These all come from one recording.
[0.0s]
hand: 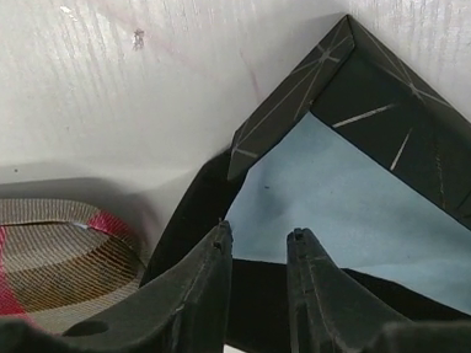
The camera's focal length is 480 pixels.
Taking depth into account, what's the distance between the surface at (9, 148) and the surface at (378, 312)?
0.140 m.

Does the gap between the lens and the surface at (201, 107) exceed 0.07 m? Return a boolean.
True

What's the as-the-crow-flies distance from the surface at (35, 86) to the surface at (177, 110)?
0.044 m.

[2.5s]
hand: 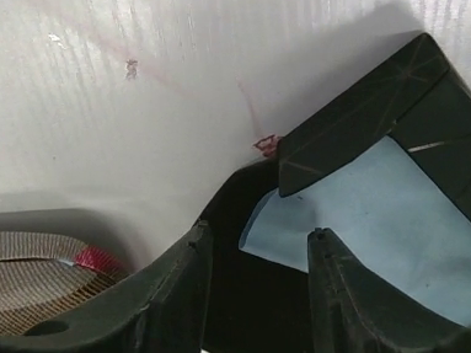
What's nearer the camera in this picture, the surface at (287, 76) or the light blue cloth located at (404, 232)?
The surface at (287, 76).

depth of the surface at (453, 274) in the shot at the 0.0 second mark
0.185 m.

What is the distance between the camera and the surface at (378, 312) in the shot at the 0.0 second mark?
0.079 m.

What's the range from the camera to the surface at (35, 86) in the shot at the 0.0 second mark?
0.155 m.

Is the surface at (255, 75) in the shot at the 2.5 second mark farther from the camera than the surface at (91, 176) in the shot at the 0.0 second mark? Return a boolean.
False

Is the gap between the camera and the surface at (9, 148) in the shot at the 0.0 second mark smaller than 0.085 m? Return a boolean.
False

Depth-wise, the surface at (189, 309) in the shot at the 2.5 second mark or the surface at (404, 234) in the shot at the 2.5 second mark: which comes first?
The surface at (189, 309) in the shot at the 2.5 second mark.

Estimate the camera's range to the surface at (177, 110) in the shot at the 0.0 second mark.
0.157 m.

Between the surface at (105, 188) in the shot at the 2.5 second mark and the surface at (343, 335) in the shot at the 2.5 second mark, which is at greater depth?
The surface at (105, 188) in the shot at the 2.5 second mark.

